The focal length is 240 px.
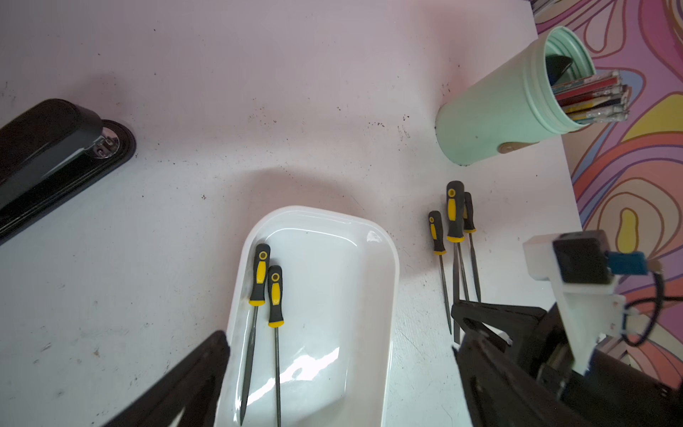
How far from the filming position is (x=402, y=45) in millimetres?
386

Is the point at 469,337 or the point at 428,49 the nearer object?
the point at 469,337

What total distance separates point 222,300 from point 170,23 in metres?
0.29

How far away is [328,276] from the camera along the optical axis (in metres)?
0.30

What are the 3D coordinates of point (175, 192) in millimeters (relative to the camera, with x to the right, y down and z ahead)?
(-176, -17, 252)

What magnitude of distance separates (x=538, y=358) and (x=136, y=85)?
455mm

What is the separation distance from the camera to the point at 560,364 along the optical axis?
18.3 centimetres

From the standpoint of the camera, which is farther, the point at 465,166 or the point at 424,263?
the point at 465,166

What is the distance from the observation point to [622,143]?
488mm

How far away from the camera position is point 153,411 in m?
0.06

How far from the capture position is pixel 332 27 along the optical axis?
342 mm

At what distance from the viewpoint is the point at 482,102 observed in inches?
12.38

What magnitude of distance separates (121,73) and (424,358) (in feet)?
1.60

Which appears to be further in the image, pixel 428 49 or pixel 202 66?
pixel 428 49

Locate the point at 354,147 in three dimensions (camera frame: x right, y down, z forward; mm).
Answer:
(16, -83, 335)

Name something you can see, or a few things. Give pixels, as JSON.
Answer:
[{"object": "black stapler", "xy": [55, 148]}]

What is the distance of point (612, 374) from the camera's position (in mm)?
173

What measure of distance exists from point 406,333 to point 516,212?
0.30 m
